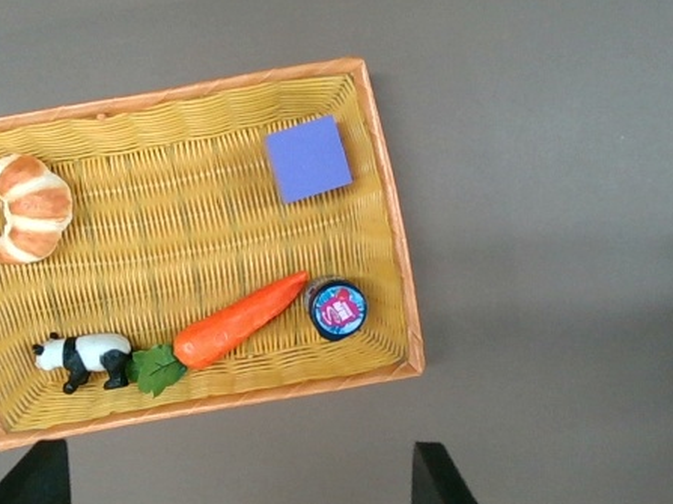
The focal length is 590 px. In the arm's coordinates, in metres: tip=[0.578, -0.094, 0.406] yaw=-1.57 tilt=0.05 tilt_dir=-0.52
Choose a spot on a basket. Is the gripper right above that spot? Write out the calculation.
Basket: pixel (179, 227)
Going straight down, the gripper lands at: (256, 306)
Error right in the picture ≈ -0.072 m
Error up in the picture ≈ 0.075 m
Picture right, in the arm's axes = (cos(yaw), sin(yaw)) = (cos(-1.57), sin(-1.57)) = (0.001, -1.000)
Picture up, in the arm's axes = (-sin(yaw), cos(yaw)) = (1.000, 0.001)
Move = error right × picture right + error up × picture up = -0.072 × (0.001, -1.000) + 0.075 × (1.000, 0.001) = (0.075, 0.072) m
Goal = tip + move = (0.578, -0.094) + (0.075, 0.072) = (0.653, -0.022) m
Distance to move = √(0.075² + 0.072²) = 0.104 m
Lined up (within 0.02 m)? 0.104 ≥ 0.02, so no
